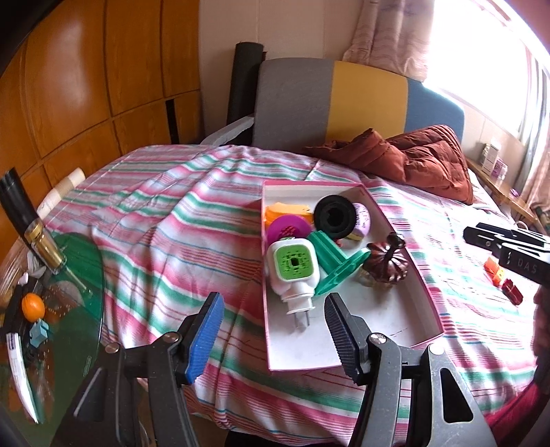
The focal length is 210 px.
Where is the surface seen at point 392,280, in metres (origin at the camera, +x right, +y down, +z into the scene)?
(0.134, 0.045, 0.207)

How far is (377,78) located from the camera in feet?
2.263

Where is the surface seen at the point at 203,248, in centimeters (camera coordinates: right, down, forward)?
(-9.9, 1.1, 28.6)

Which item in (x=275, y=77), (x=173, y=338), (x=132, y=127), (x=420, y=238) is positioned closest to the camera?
(x=173, y=338)

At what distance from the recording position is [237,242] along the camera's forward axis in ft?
0.971

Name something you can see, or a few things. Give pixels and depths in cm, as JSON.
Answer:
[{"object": "striped bedspread", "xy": [172, 223], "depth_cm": 31.3}, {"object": "pink-edged tray", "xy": [355, 326], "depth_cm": 8.3}]

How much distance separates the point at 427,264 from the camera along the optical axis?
252 mm

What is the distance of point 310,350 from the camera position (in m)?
0.183

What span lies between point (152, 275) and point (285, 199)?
247 mm

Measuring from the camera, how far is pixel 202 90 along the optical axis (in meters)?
1.132

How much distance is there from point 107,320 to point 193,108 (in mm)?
1374

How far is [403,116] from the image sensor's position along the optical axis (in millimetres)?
738

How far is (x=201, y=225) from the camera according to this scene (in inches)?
12.75

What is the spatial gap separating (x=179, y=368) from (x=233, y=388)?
0.129 m

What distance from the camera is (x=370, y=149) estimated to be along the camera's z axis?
0.418 metres

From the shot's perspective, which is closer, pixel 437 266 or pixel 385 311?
pixel 385 311

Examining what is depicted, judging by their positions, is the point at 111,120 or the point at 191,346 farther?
the point at 111,120

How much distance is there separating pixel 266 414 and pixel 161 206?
0.380 m
